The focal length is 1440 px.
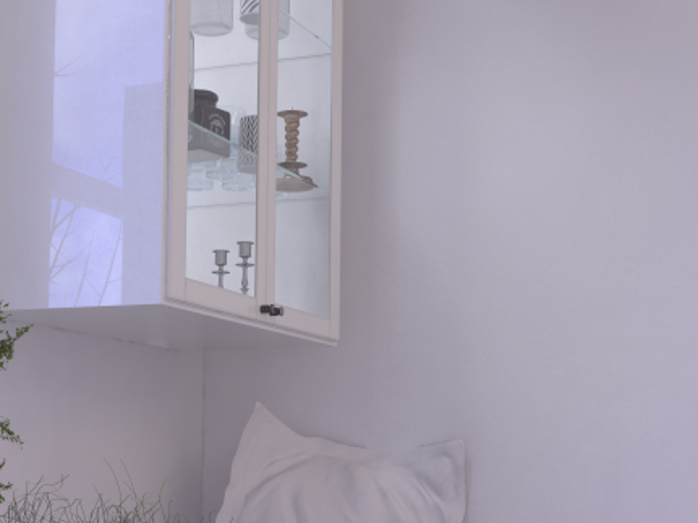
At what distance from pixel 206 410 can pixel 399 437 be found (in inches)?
19.1

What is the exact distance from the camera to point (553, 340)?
312 cm

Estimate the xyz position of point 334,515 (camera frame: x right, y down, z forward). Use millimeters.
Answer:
(-31, 548, 3070)

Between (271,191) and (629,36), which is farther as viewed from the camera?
(629,36)

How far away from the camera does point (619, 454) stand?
3033mm

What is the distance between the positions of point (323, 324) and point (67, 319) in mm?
622

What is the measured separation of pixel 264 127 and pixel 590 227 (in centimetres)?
77

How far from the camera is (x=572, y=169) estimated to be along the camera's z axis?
10.4ft

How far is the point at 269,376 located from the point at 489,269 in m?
0.57

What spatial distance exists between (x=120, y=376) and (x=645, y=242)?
1141mm

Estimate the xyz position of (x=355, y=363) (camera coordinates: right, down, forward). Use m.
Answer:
(0.01, 0.23, 3.27)

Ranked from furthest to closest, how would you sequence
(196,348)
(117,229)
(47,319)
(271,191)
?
(196,348) → (271,191) → (47,319) → (117,229)

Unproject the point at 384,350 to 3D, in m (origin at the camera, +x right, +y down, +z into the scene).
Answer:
(0.08, 0.20, 3.25)

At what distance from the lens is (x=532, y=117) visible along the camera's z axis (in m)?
3.21

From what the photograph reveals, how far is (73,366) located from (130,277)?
1.63 ft

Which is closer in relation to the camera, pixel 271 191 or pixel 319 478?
pixel 271 191

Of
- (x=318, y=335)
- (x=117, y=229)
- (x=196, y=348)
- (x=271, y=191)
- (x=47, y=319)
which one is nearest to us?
(x=117, y=229)

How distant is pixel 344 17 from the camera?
3400 millimetres

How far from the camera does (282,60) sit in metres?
2.92

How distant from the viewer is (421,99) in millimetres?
3302

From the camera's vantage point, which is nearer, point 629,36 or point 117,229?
point 117,229

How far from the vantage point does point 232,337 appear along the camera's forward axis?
2970mm

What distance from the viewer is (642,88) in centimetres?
313
